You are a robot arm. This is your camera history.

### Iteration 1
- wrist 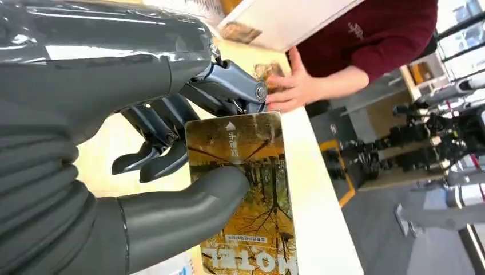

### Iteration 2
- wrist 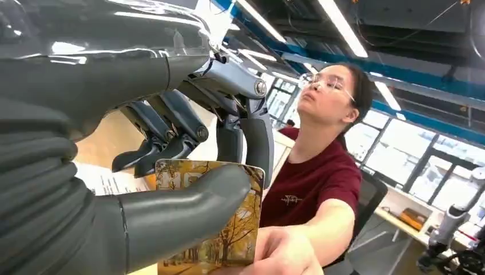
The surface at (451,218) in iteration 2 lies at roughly 143.3 cm from the camera.
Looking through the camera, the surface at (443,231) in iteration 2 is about 145.7 cm away.
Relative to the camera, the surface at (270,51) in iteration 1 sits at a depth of 48.9 cm.
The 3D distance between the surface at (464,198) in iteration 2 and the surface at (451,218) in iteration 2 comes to 13.6 cm.
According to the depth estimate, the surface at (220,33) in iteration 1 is 37.6 cm from the camera.
